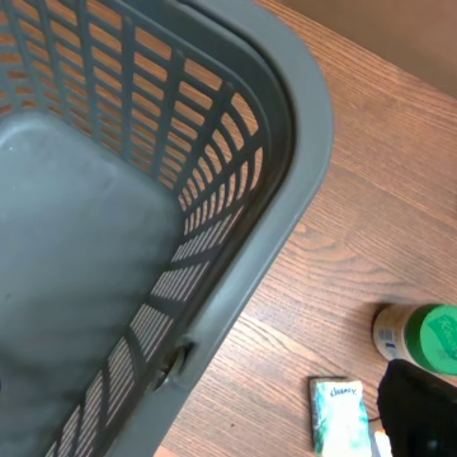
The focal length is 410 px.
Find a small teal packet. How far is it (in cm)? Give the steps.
Position in the image: (337, 395)
Edge pixels: (313, 419), (366, 415)
Size in pixels = sqrt((366 - 313)**2 + (419 - 415)**2) = 53 px
Real size ~ 5.3 cm
Distance from the camera = focal length * real size / size in pixels = 410 * 5.3 / 53 = 41.0 cm
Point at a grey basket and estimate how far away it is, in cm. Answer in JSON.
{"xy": [53, 154], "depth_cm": 43.6}
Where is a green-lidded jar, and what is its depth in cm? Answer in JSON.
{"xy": [427, 334], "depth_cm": 38.3}
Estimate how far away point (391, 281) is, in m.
0.478
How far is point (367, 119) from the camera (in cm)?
51.5
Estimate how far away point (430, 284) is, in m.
0.482
